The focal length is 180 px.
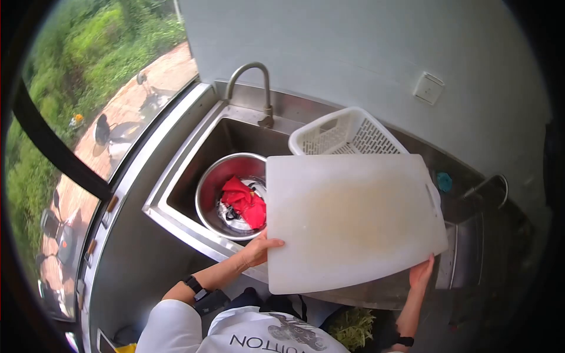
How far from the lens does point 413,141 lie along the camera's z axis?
0.623 m

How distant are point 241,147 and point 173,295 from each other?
85.6 centimetres

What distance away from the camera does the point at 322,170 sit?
0.481 metres

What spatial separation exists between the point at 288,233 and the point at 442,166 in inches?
37.99

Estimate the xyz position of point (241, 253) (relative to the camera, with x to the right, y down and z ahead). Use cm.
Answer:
(-8.8, 19.4, 36.5)

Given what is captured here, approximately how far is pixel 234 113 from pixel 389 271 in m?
0.912

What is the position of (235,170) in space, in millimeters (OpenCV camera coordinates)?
(-225, 20, 867)

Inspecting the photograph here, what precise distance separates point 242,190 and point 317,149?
1.434 feet

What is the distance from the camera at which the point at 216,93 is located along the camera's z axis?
86.9cm

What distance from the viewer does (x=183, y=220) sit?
0.578 meters

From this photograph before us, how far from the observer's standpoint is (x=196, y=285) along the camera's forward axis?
27.8 centimetres

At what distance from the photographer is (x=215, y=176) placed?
0.799 meters

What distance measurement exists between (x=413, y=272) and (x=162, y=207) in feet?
3.036

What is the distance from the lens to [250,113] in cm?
86.2

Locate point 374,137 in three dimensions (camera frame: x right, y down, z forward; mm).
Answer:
(373, -114, 649)

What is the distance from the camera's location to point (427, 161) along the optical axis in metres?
0.666

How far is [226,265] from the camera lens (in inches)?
13.54
